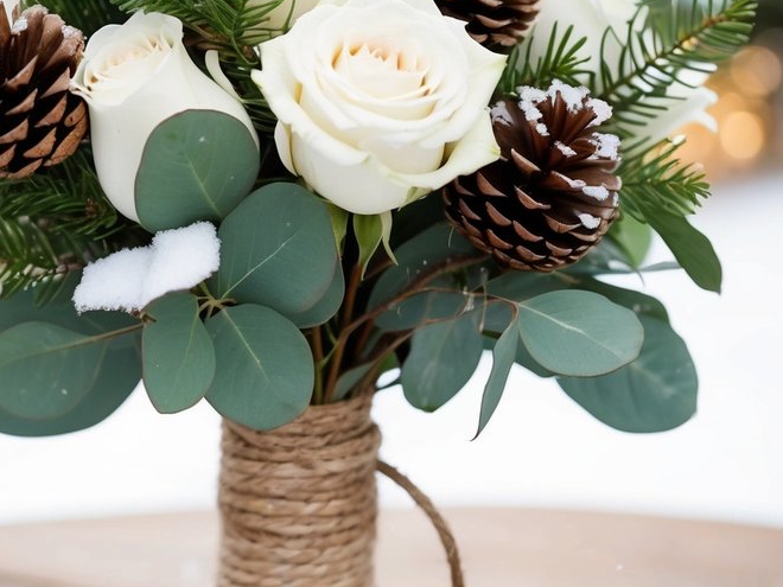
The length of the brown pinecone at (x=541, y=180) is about 0.060 m.
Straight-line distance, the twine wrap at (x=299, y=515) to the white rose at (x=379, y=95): 0.179 m.
